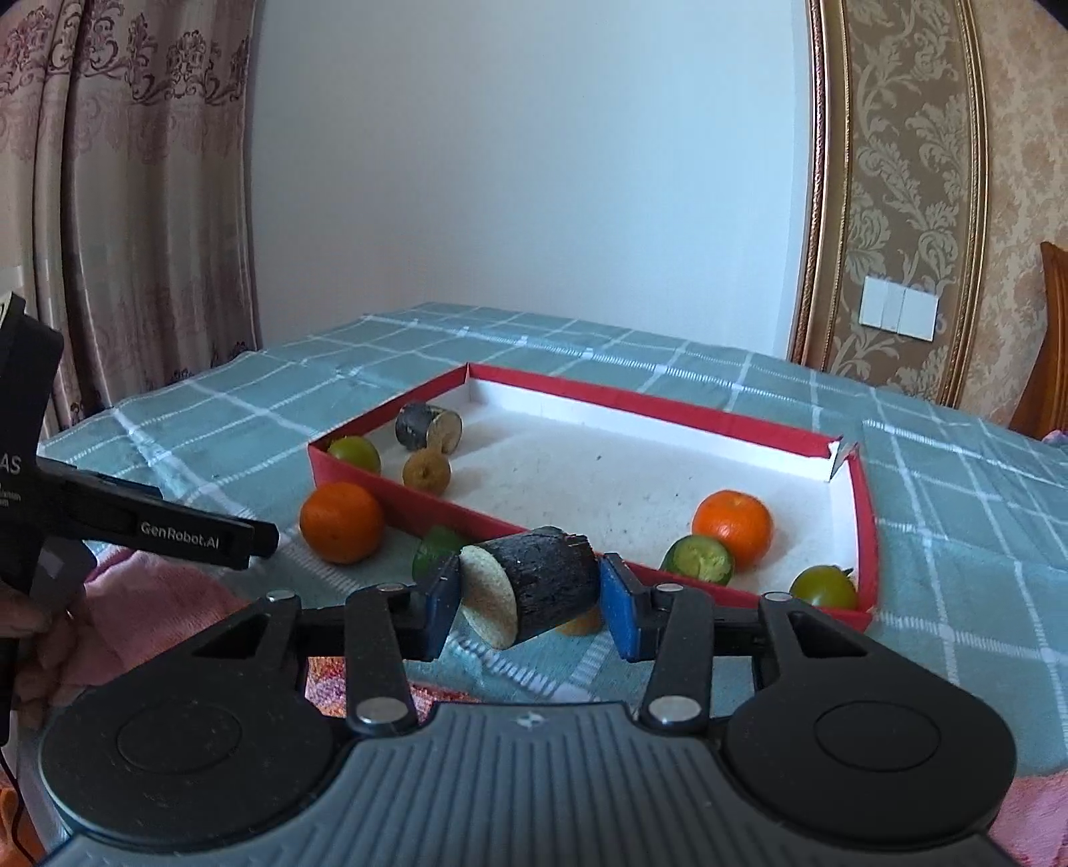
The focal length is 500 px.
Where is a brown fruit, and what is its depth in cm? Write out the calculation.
Position in the image: (426, 471)
Endpoints: (405, 463), (450, 476)
Apparent span = √((450 − 405)² + (476 − 463)²) = 47 px
True span ≈ 2.7 cm
Distance = focal length × true span / apparent span = 500 × 2.7 / 47 = 28.7 cm
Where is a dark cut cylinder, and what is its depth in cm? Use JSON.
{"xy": [541, 587], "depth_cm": 12.2}
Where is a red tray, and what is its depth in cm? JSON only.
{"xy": [865, 527], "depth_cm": 22.3}
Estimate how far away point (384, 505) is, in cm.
25.7
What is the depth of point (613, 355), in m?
0.577
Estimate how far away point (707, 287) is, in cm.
85.0
